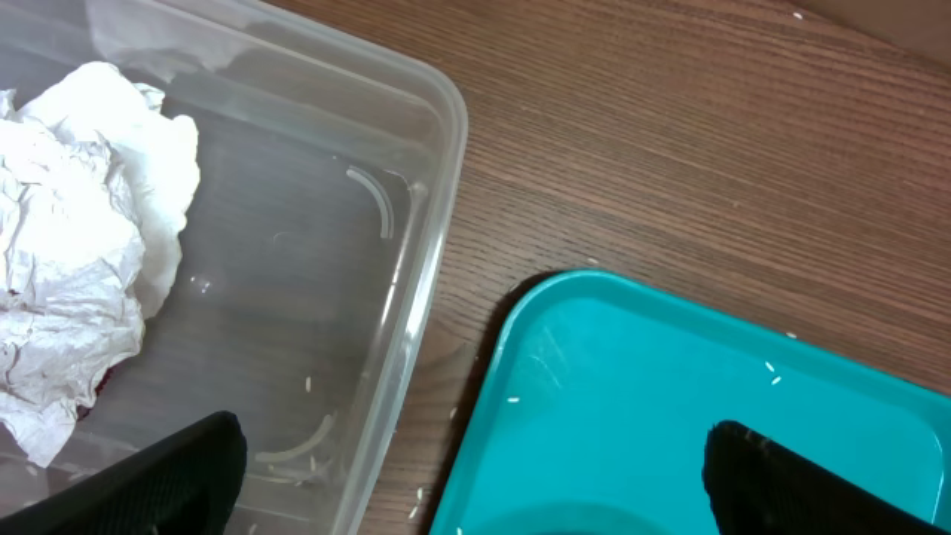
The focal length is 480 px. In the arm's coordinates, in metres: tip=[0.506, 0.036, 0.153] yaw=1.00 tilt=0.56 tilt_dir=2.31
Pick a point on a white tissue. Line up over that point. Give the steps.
White tissue: at (97, 156)
Going straight down, the gripper lands at: (426, 359)
Gap right in the picture ≈ -0.132 m
Gap up in the picture ≈ 0.083 m
Picture right, in the arm's axes = (cos(yaw), sin(yaw)) = (cos(1.00), sin(1.00)) = (0.540, 0.841)
Picture up, in the arm's axes = (-sin(yaw), cos(yaw)) = (-0.841, 0.540)
Move = gap right × picture right + gap up × picture up = -0.132 × (0.540, 0.841) + 0.083 × (-0.841, 0.540) = (-0.141, -0.066) m
New position = tip + move = (0.506, 0.036) + (-0.141, -0.066) = (0.365, -0.030) m
Length of the move = √((-0.141)² + (-0.066)²) = 0.156 m
Lined up already (within 0.02 m)? 0.156 ≥ 0.02, so no
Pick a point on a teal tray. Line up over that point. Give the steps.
Teal tray: at (629, 366)
Going straight down, the gripper lands at: (426, 359)
Gap right in the picture ≈ 0.110 m
Gap up in the picture ≈ -0.004 m
Picture right, in the arm's axes = (cos(yaw), sin(yaw)) = (cos(1.00), sin(1.00)) = (0.540, 0.841)
Picture up, in the arm's axes = (-sin(yaw), cos(yaw)) = (-0.841, 0.540)
Move = gap right × picture right + gap up × picture up = 0.110 × (0.540, 0.841) + (-0.004) × (-0.841, 0.540) = (0.063, 0.090) m
New position = tip + move = (0.506, 0.036) + (0.063, 0.090) = (0.569, 0.126) m
Length of the move = √(0.063² + 0.090²) = 0.110 m
Lined up already (within 0.02 m)? 0.110 ≥ 0.02, so no
